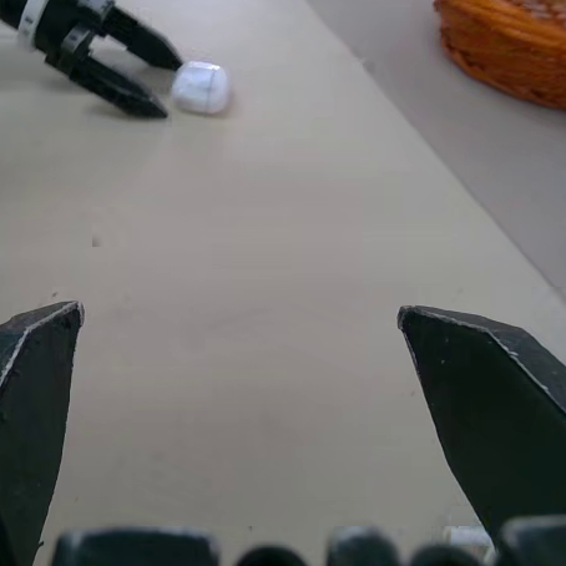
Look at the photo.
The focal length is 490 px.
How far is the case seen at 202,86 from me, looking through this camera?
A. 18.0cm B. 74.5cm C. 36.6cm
C. 36.6cm
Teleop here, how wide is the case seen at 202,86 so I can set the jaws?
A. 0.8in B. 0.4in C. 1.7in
C. 1.7in
